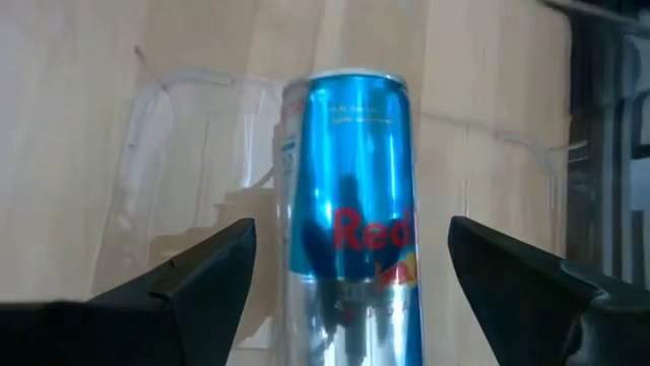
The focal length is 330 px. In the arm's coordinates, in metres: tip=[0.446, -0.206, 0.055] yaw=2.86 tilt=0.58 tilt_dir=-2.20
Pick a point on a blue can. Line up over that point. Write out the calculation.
Blue can: pixel (349, 203)
Where the gripper would land: (355, 236)
Offset right in the image ≈ -0.007 m
Offset up in the image ≈ 0.009 m
Image right, in the arm's axes = (cos(yaw), sin(yaw)) = (cos(2.86), sin(2.86)) = (-0.961, 0.278)
Image up, in the arm's axes = (-sin(yaw), cos(yaw)) = (-0.278, -0.961)
Move = offset right × image right + offset up × image up = -0.007 × (-0.961, 0.278) + 0.009 × (-0.278, -0.961) = (0.004, -0.011) m
New position = tip + move = (0.446, -0.206) + (0.004, -0.011) = (0.450, -0.217) m
Length of the move = √(0.004² + (-0.011)²) = 0.012 m
Lined up already (within 0.02 m)? 0.012 < 0.02, so yes
